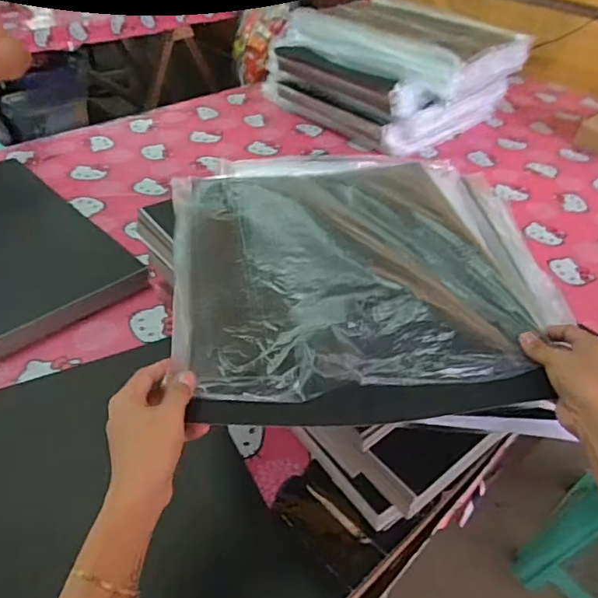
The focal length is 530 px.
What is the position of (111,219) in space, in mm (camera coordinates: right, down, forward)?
(-386, -163, 1095)

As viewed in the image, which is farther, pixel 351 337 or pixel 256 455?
pixel 256 455

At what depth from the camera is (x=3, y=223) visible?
4.286ft

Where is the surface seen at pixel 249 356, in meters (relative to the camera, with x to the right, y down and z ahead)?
(-0.053, 0.061, 0.565)

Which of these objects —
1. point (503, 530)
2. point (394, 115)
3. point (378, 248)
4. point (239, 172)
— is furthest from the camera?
point (503, 530)

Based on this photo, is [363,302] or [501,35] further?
[501,35]

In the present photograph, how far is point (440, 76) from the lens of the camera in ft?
4.219

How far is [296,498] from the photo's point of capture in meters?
0.667

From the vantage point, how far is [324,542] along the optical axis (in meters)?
0.630

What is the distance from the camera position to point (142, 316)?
2.935 feet

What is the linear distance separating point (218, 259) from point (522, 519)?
150.8 centimetres

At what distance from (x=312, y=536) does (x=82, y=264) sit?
2.551ft

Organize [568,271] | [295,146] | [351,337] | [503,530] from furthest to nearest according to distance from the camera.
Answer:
[503,530] → [295,146] → [568,271] → [351,337]

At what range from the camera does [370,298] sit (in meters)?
0.606

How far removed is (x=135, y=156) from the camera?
4.329 feet

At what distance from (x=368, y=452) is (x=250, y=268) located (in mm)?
275

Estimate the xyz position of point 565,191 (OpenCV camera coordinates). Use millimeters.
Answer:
(649, -261, 1318)

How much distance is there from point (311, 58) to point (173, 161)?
46.4cm

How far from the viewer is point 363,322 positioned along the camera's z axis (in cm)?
58.2

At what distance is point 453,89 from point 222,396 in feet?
3.512

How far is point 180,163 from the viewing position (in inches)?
51.58

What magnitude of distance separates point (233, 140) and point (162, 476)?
3.861 feet

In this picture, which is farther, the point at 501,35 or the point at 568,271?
the point at 501,35
